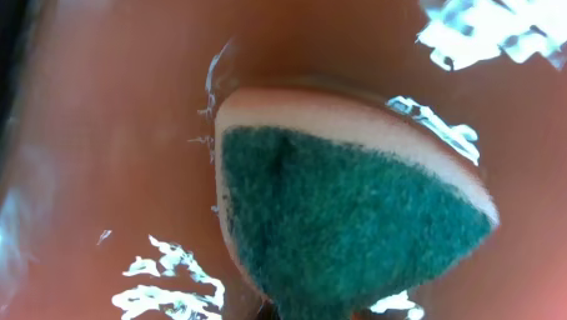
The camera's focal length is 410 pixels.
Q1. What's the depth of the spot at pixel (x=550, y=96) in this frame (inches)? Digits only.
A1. 3.2

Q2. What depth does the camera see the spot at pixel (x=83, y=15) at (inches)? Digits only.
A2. 3.4

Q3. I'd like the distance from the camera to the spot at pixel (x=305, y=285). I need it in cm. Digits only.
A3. 6.8

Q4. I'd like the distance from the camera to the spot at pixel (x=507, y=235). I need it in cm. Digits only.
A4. 9.1

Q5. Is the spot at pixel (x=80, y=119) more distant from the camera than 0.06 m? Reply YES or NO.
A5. YES

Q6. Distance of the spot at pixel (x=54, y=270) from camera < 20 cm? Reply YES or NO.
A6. YES

